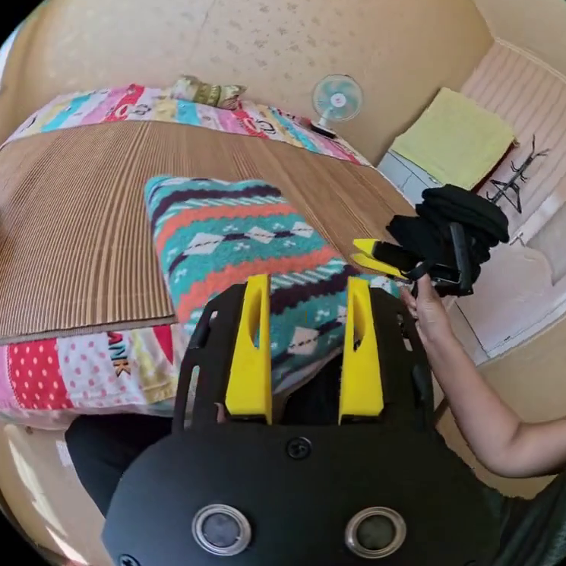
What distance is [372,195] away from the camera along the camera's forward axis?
1.21 m

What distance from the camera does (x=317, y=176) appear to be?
107.6 cm

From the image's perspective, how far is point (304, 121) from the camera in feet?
6.26

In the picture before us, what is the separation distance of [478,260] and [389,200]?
0.71 m

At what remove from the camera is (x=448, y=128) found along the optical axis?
187.4 centimetres

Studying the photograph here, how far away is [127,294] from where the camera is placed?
14.62 inches

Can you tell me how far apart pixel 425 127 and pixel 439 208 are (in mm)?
2361

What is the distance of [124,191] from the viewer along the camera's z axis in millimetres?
520

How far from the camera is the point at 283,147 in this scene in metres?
1.20

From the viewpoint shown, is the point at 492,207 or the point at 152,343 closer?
the point at 152,343

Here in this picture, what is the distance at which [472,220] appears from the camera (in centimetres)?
86.3

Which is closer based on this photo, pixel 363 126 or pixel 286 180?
pixel 286 180

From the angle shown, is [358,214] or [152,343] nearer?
[152,343]

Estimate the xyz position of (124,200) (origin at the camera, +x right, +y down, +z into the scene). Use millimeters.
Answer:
(-461, -229, 501)

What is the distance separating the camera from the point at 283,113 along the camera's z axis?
5.846ft

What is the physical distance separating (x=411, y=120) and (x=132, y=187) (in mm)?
3577

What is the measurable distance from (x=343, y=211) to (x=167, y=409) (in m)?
0.96

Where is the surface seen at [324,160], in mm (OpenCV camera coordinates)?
(260, -829, 1300)

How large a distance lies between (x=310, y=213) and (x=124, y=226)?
2.057ft

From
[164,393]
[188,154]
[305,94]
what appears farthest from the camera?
[305,94]

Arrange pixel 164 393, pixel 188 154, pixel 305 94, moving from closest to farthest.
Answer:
1. pixel 164 393
2. pixel 188 154
3. pixel 305 94

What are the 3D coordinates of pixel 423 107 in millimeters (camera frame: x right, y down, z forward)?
(1972, -2613, 2061)

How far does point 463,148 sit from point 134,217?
3.39 meters
